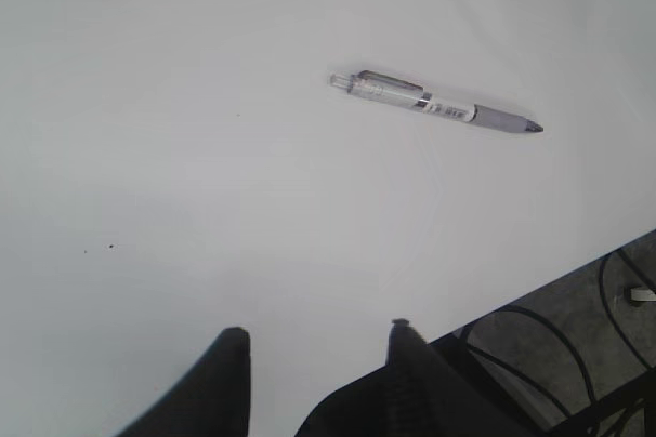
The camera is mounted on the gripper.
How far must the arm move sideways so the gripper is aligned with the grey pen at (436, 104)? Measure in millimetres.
My estimate is 74 mm right.
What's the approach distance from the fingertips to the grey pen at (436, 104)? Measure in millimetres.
233 mm in the pointing direction.
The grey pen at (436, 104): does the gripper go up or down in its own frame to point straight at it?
Move the gripper up.
